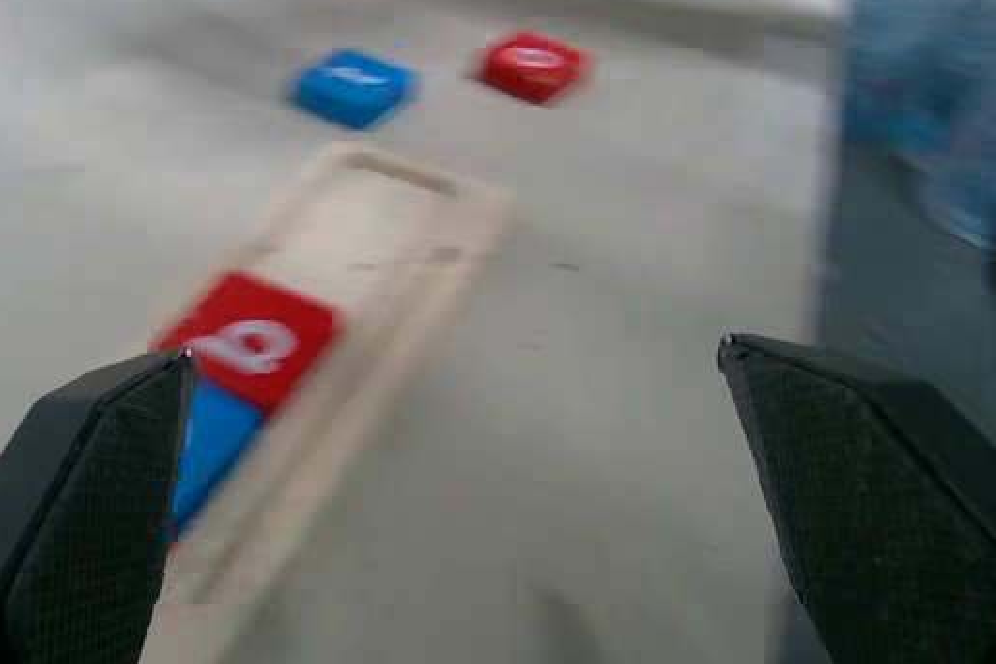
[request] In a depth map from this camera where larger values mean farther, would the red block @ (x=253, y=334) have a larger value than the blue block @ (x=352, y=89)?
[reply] No.
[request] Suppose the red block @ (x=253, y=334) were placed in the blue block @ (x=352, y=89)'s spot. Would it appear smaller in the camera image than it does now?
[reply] Yes.
